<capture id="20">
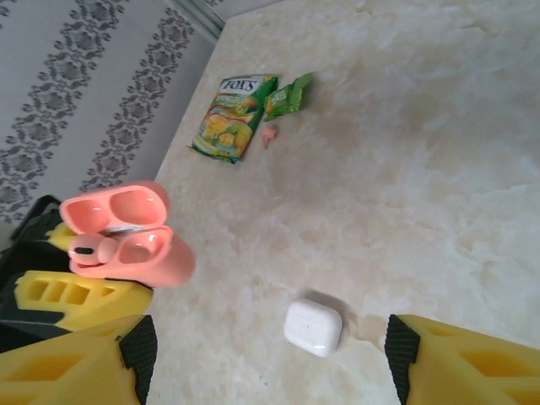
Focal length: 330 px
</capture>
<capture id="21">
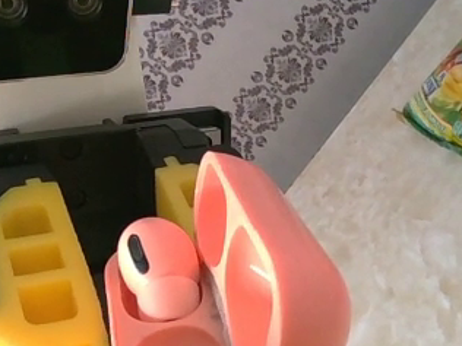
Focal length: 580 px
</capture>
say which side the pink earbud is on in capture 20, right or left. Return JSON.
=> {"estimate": "left"}
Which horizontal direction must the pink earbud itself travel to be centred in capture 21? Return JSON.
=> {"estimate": "right"}
